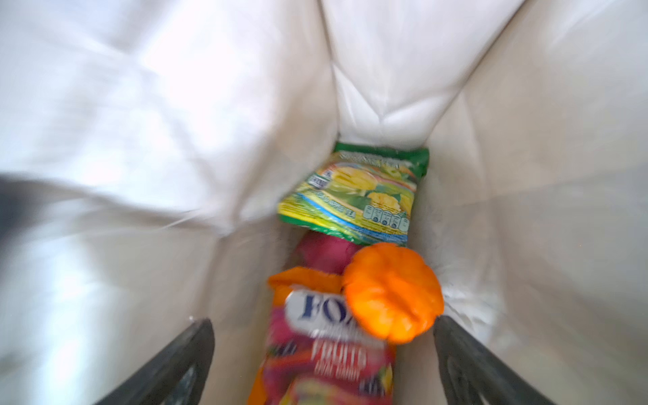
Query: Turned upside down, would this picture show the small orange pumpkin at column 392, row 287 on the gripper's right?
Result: no
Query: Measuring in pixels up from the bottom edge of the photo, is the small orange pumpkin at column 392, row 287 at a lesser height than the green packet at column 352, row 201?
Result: yes
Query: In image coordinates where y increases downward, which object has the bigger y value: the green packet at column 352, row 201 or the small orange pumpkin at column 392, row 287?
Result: the small orange pumpkin
